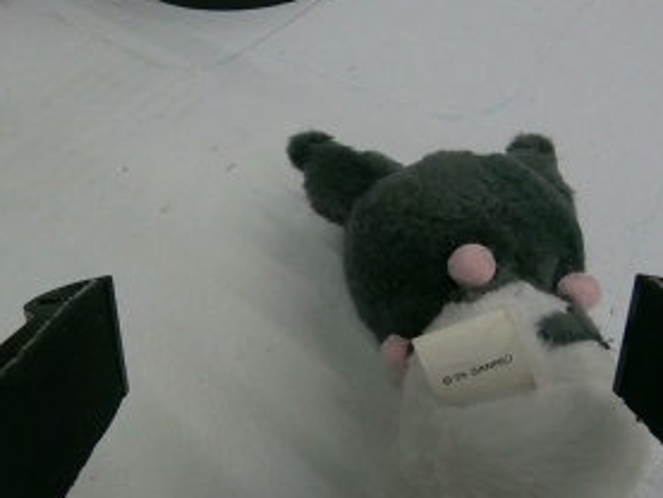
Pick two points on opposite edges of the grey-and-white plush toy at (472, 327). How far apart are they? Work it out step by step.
Actual span ≈ 5.2 cm
Opposite edges: (384, 354), (600, 290)
Span in the image = √((600 − 384)² + (354 − 290)²) = 225 px
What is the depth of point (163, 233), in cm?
19.3
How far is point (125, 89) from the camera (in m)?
0.25
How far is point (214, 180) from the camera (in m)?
0.21
